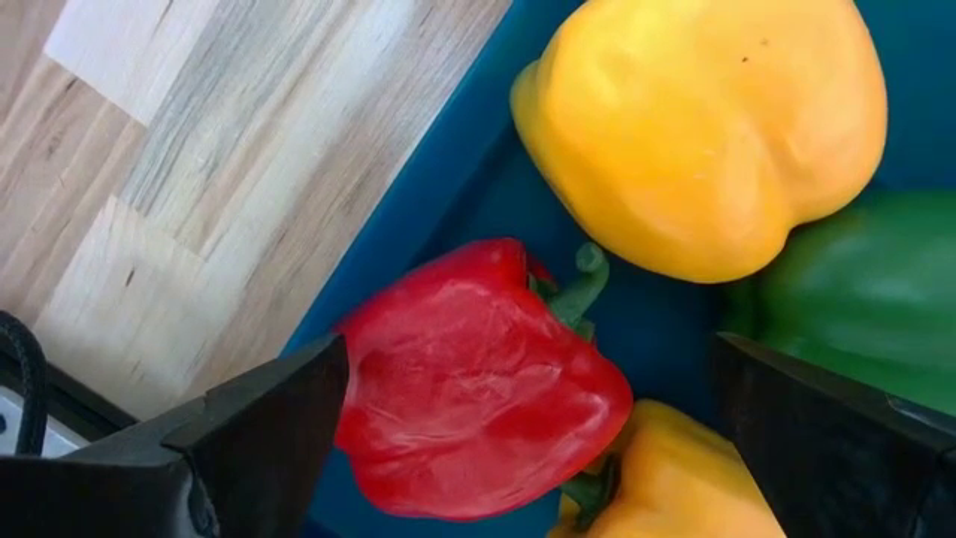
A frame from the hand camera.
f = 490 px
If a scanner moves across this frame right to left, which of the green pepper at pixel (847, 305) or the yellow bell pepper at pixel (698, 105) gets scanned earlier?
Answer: The green pepper.
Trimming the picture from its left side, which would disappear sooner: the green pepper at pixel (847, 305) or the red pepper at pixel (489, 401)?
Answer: The red pepper.
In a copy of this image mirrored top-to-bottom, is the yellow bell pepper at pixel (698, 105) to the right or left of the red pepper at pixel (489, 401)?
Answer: Right.
